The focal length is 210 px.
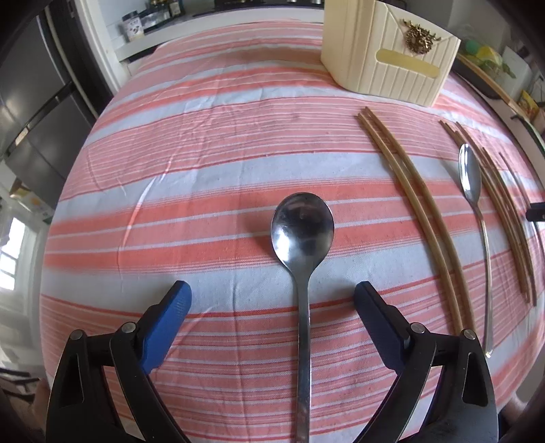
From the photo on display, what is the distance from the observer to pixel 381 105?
18.1 centimetres

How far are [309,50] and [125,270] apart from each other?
15.12 inches

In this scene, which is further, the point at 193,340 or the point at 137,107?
the point at 137,107

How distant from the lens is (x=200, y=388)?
8.5 cm

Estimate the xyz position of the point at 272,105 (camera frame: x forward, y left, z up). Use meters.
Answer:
(0.178, -0.001, 0.115)

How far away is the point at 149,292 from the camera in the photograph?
109 mm

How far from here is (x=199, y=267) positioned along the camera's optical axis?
116 millimetres

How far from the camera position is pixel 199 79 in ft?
0.70

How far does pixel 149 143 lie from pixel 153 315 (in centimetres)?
16.1

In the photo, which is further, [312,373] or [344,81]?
[344,81]

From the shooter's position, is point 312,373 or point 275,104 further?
point 275,104

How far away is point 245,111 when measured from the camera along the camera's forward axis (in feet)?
0.57

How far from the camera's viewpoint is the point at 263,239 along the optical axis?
123mm

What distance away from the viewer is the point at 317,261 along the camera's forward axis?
11.1 centimetres

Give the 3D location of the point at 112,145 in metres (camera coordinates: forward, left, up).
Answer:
(0.171, 0.174, 0.088)

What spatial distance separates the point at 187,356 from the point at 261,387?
0.142 ft

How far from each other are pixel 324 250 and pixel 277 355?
6.2cm

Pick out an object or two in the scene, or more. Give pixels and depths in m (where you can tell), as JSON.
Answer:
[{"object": "steel spoon", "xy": [302, 235], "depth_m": 0.109}, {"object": "cream utensil holder", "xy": [388, 51]}, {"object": "dark fridge", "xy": [31, 102]}]
